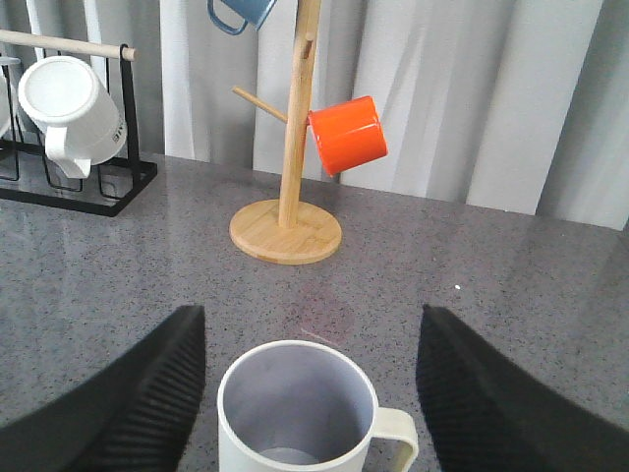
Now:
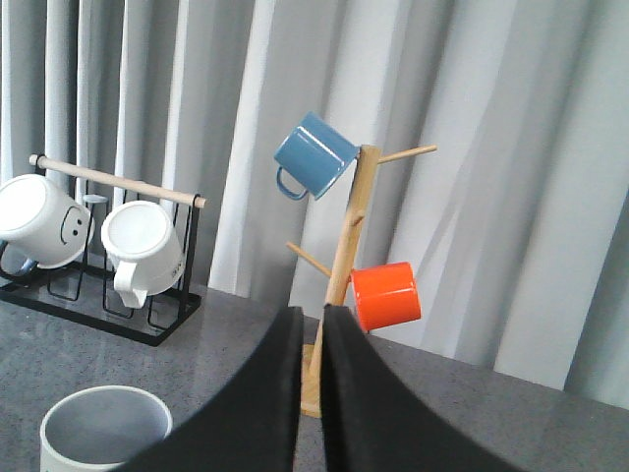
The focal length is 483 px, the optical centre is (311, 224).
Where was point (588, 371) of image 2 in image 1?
[560, 193]
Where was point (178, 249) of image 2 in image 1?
[114, 110]
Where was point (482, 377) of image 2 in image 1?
[454, 210]
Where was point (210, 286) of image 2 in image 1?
[167, 154]
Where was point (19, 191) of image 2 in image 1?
out of view
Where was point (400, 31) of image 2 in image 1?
out of view
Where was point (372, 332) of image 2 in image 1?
[342, 181]
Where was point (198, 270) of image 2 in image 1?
[151, 140]
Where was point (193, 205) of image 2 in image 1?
[120, 56]
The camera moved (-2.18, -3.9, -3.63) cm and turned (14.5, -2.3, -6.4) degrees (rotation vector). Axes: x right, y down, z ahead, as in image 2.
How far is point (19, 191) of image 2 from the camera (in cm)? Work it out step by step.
In image 1: out of view, so can't triangulate
Estimated depth ≈ 58.2 cm
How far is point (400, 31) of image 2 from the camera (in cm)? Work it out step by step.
In image 1: out of view, so can't triangulate
Estimated depth ≈ 61.4 cm
